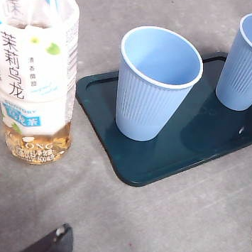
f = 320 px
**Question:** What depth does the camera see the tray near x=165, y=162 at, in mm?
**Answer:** approximately 377 mm

